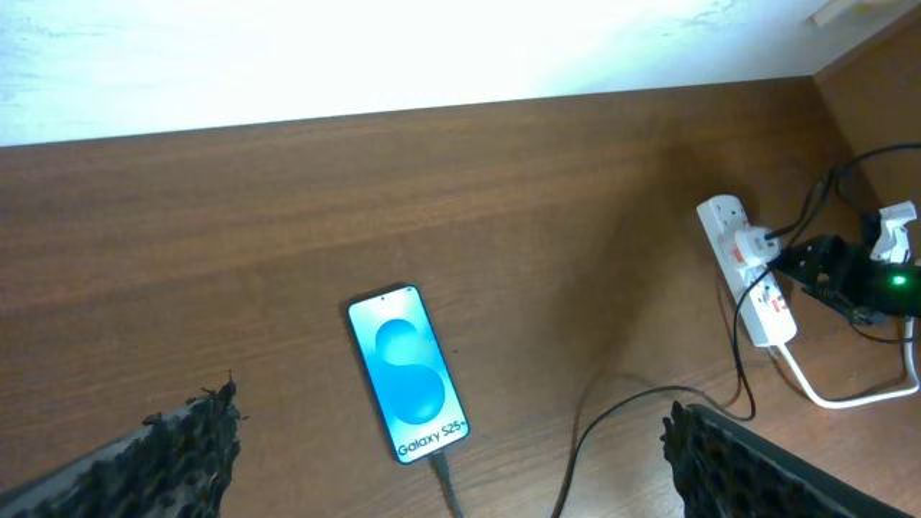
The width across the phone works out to 7 cm.
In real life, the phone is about 16 cm long.
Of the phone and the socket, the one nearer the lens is the phone.
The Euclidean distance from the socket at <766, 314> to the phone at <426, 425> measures 46 cm.
